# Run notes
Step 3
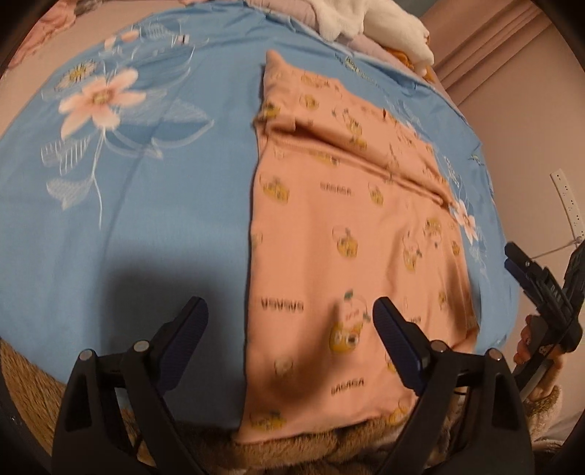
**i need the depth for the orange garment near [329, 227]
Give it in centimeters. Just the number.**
16.9

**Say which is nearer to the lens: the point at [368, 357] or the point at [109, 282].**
point at [109, 282]

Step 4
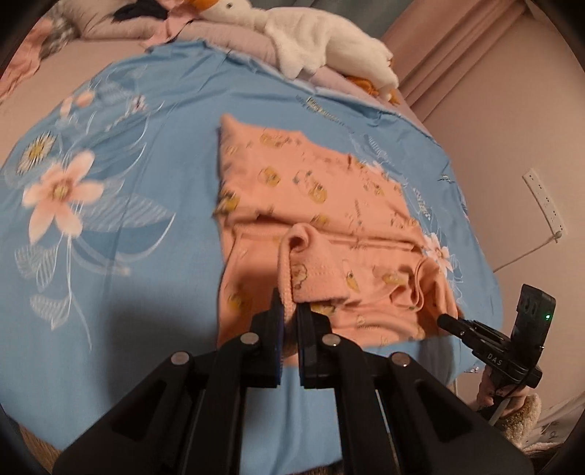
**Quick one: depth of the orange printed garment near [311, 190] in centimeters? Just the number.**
27.2

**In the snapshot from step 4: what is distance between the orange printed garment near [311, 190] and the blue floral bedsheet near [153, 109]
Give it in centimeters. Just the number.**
23.8

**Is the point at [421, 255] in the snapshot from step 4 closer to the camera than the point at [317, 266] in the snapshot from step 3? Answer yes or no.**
No.

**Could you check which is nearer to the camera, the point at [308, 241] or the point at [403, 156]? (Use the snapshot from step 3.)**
point at [308, 241]

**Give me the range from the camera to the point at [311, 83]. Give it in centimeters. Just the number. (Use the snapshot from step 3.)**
26.9

